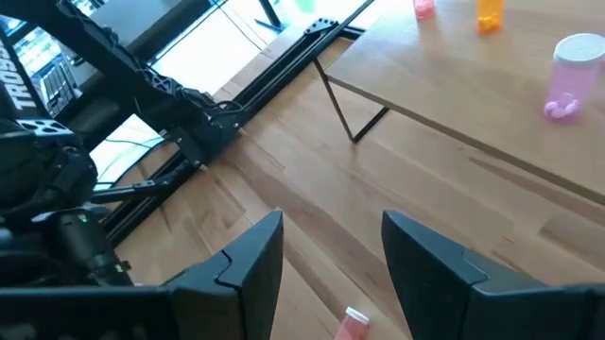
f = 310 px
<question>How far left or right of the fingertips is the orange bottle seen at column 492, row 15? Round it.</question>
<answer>right: 17 centimeters</answer>
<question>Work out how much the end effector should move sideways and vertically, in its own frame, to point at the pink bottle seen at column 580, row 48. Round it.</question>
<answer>right: 17 centimeters / up: 6 centimeters</answer>
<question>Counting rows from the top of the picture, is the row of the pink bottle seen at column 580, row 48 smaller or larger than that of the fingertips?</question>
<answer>smaller</answer>
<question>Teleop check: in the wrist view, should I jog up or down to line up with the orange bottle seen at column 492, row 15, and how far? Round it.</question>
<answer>up: 9 centimeters</answer>
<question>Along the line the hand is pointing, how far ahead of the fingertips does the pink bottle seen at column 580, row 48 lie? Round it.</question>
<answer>approximately 12 centimeters</answer>
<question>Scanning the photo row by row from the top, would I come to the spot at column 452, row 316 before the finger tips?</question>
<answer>no</answer>
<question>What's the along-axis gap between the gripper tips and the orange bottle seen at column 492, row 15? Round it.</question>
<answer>approximately 25 centimeters</answer>
